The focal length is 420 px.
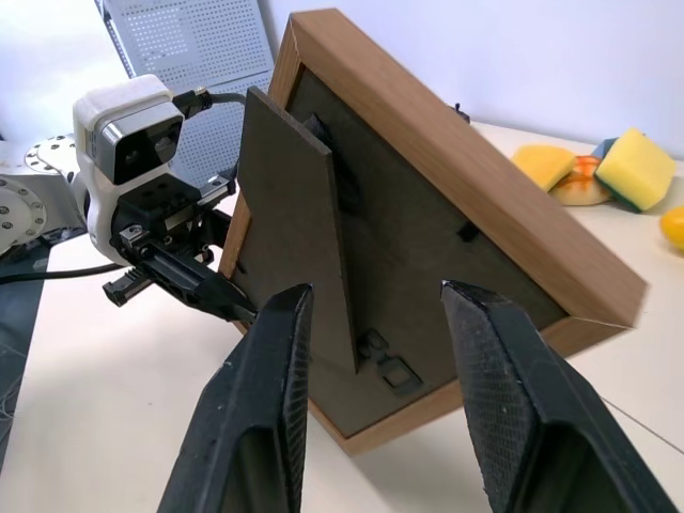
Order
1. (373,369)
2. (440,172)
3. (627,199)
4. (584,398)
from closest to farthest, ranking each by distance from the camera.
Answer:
1. (584,398)
2. (440,172)
3. (373,369)
4. (627,199)

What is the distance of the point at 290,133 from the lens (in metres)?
0.127

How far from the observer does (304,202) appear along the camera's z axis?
141 millimetres

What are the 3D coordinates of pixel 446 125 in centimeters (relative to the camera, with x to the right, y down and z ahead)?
(3.1, -3.6, 11.7)

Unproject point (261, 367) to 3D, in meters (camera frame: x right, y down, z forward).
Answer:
(-0.012, 0.017, 0.065)

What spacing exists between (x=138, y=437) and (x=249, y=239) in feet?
0.770

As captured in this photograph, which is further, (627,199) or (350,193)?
(627,199)

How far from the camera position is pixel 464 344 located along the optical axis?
0.088m

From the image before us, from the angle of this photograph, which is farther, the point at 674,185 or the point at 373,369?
the point at 674,185

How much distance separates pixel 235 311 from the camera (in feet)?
0.681

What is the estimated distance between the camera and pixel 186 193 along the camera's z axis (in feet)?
0.766

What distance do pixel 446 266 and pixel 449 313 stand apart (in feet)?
0.108

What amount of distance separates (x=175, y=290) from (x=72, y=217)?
0.398 ft

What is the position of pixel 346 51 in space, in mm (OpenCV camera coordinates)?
(3, -59, 122)

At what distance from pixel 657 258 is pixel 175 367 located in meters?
0.440

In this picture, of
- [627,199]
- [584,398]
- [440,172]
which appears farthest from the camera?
[627,199]

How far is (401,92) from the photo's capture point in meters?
0.119

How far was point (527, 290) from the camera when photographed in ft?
0.371

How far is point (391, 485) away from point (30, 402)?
0.344m

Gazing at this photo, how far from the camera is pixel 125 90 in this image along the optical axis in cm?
19.8

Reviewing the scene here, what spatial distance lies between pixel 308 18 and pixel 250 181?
6.1 centimetres

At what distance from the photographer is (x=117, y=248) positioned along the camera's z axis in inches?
9.21

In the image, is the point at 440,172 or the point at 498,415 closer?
the point at 498,415
